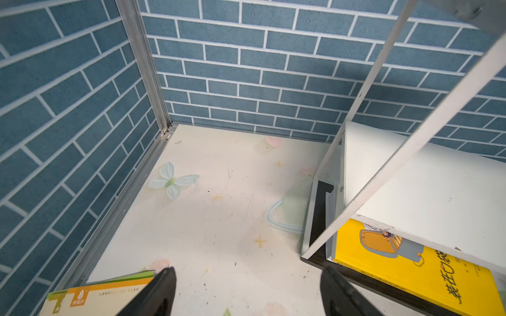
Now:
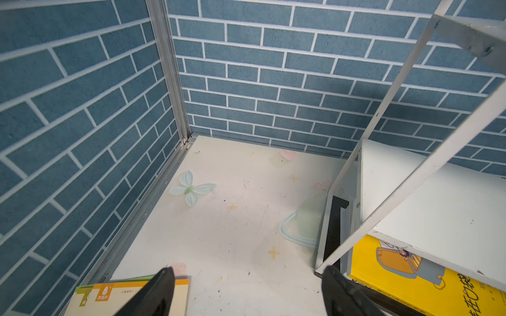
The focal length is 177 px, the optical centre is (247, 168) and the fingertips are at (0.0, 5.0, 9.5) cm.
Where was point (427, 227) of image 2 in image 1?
[408, 208]
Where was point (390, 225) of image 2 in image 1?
[373, 208]
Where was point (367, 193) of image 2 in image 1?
[350, 177]
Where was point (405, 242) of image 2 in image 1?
[388, 224]
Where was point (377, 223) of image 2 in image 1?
[360, 206]
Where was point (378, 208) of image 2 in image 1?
[361, 191]
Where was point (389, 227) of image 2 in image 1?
[371, 210]
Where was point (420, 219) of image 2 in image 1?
[402, 200]
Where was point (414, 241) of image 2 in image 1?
[396, 223]
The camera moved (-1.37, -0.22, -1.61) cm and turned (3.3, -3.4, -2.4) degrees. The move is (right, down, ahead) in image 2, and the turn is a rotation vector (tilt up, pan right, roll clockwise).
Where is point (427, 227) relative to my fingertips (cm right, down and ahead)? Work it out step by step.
Match in image 1: (408, 208)
Lens distortion: small
Corrected for the turn = (408, 208) rotated by (-3.3, 3.4, 2.4) degrees = (429, 229)
Shift in x = 429 - 427 = 2 px, too small to triangulate
Depth ≈ 22.2 cm
Right of the camera ≈ 22.7 cm
Down from the camera ≈ 6.9 cm
From the fingertips = (right, down, depth) - fingertips = (22.7, 6.9, 22.2) - (0.0, 5.0, 9.5) = (22.7, 1.9, 12.7) cm
Would the fingertips close on that exact spot? no
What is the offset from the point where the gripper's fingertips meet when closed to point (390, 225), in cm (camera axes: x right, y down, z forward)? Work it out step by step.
Match in image 1: (373, 208)
Lens distortion: small
Corrected for the turn = (373, 208) rotated by (-3.3, 3.4, 2.4) degrees = (390, 227)
Shift in y = 227 - 225 = 2 px, too small to triangulate
Depth ≈ 22.1 cm
Right of the camera ≈ 18.0 cm
Down from the camera ≈ 6.6 cm
From the fingertips = (right, down, depth) - fingertips = (18.0, 6.6, 22.1) - (0.0, 5.0, 9.5) = (18.0, 1.6, 12.6) cm
Would the fingertips close on that exact spot? no
